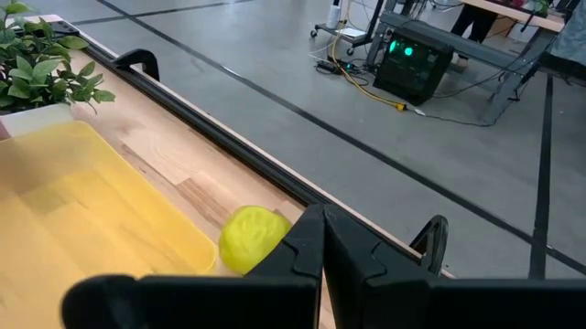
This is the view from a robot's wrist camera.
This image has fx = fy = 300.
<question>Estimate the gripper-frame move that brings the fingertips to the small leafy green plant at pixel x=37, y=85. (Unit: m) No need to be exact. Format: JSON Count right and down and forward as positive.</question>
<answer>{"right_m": -0.29, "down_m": -0.02, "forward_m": 0.23}</answer>
